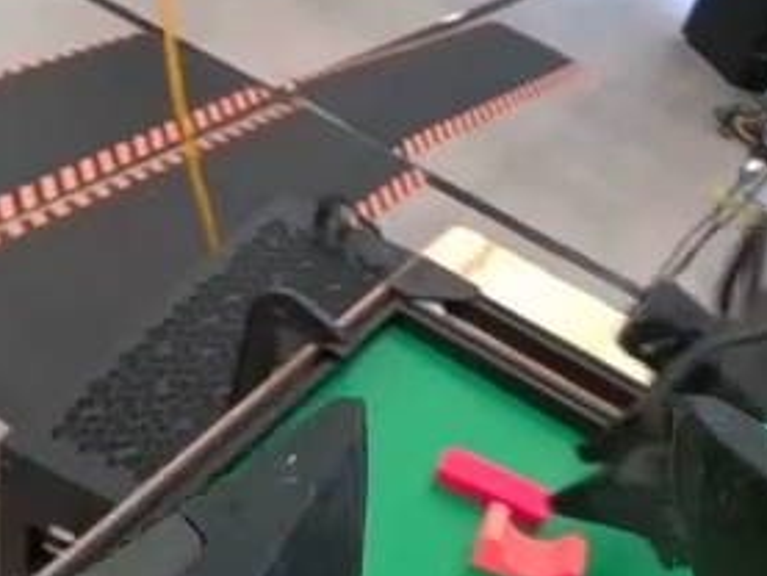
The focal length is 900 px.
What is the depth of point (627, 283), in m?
2.489
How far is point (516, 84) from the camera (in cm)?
335.6
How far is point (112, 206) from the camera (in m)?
2.061
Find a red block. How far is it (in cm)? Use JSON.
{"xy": [469, 477], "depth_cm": 56.7}
